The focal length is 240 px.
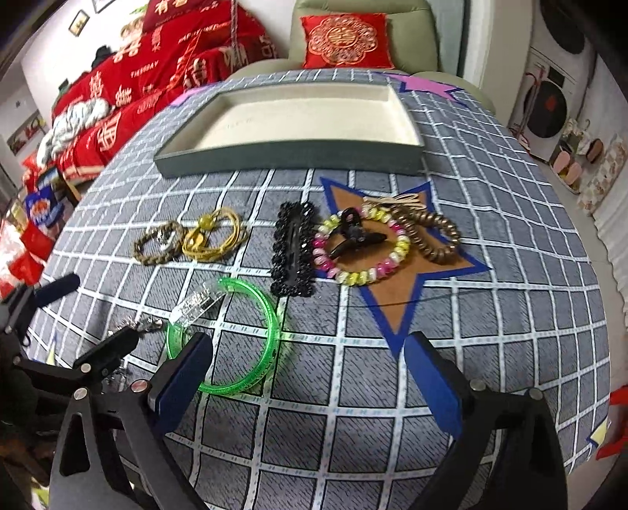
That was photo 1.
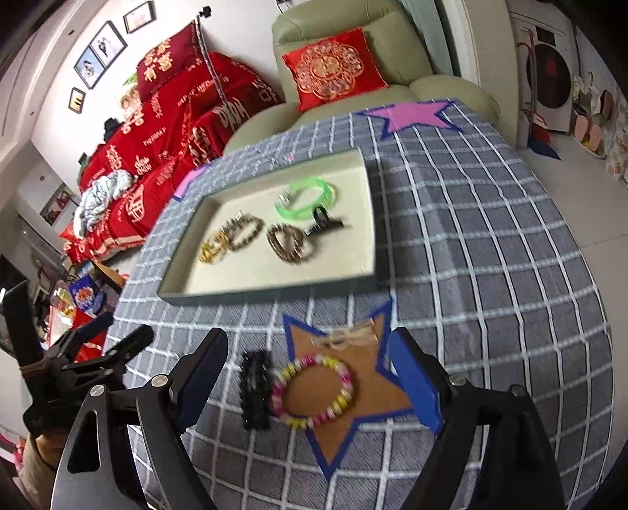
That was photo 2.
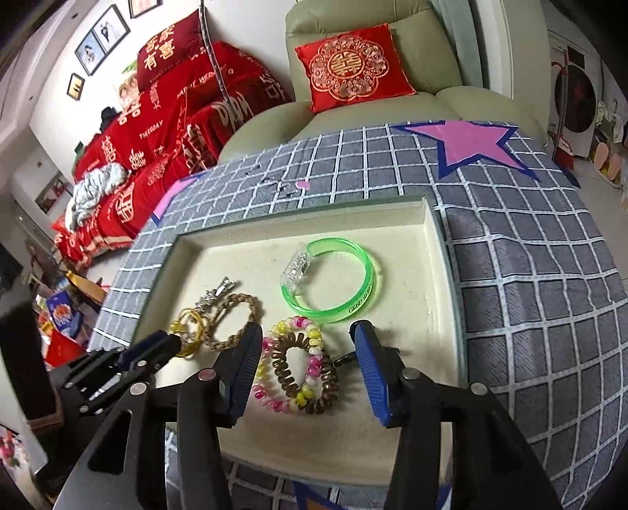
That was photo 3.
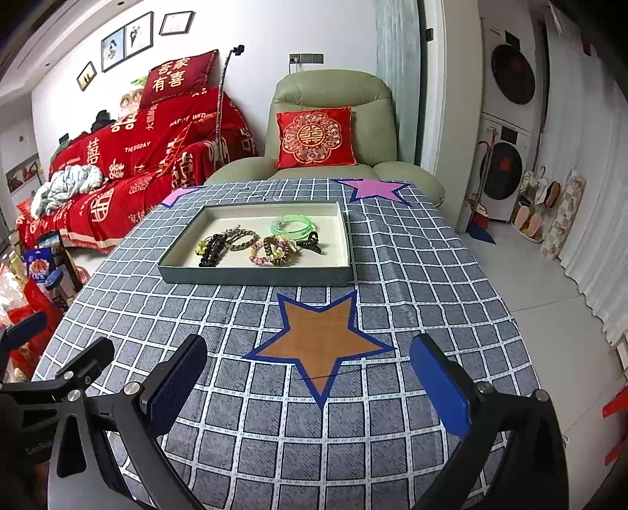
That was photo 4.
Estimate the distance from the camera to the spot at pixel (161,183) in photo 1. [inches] Close to 9.5 in.
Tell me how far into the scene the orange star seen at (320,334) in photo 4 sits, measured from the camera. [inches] Around 10.7 in.
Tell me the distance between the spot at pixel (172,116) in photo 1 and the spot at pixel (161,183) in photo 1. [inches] ~10.9 in
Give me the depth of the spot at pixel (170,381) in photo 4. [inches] 2.8 in, roughly.
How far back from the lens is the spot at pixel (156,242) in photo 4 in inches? Close to 17.3 in.
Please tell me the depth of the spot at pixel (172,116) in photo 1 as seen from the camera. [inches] 14.8 in from the camera.
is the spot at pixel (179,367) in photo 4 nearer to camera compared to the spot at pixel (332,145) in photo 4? Yes.
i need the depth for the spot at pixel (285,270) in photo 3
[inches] Close to 8.1 in.
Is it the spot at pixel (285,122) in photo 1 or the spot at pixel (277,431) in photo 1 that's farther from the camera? That would be the spot at pixel (285,122) in photo 1.
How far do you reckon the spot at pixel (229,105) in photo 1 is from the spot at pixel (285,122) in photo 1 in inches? Roughly 6.1 in in a straight line.
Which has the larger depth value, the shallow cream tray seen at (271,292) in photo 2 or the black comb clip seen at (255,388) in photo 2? The shallow cream tray, it's more distant.
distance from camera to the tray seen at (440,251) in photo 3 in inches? I'd say 6.0 in.
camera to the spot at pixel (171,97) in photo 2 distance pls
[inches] Estimated at 47.0 in.
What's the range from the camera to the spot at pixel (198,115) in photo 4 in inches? Roughly 52.9 in.
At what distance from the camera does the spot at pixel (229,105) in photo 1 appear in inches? The camera is 13.2 in from the spot at pixel (229,105) in photo 1.
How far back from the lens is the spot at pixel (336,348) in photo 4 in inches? 10.0 in from the camera.
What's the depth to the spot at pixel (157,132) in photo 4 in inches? Around 53.5 in.
